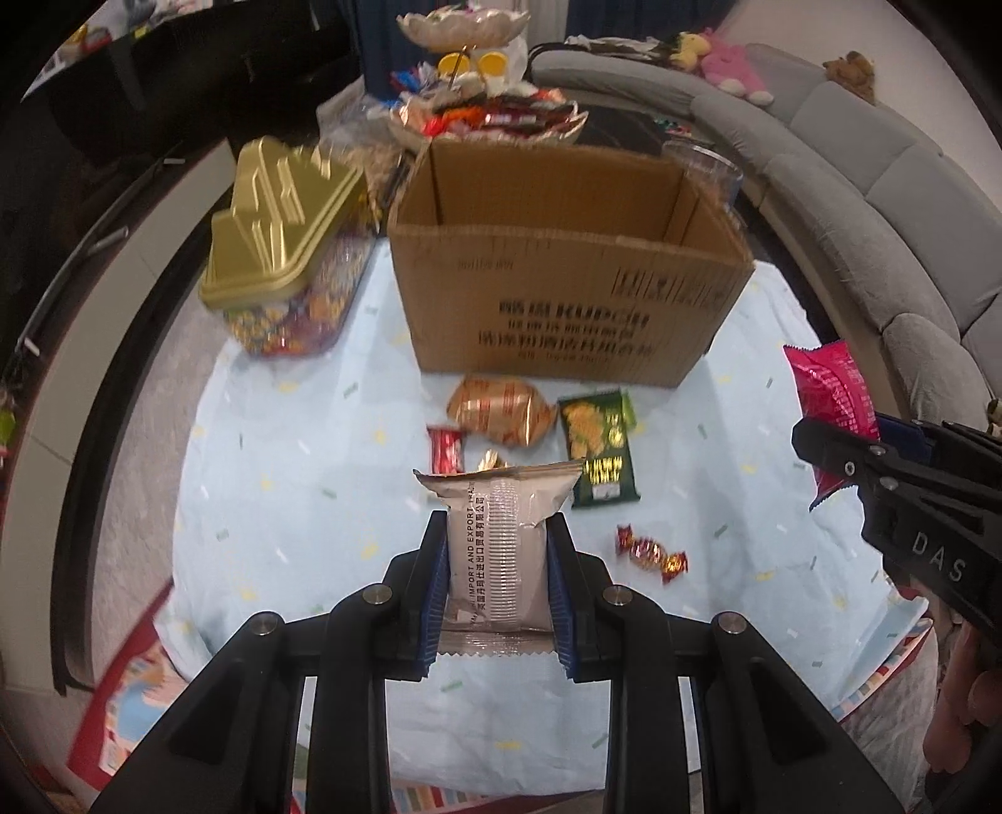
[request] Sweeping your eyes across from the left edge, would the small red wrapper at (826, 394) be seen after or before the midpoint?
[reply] After
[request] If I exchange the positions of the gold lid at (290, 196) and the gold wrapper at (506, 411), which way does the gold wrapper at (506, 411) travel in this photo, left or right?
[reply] Left
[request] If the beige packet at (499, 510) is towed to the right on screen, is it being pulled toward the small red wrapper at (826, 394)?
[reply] Yes
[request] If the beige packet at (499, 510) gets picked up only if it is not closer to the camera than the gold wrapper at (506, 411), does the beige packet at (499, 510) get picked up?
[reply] No
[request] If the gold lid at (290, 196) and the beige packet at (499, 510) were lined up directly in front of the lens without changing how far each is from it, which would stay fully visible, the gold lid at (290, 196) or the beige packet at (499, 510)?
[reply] The beige packet
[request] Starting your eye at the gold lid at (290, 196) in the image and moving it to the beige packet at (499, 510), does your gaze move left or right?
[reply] Right
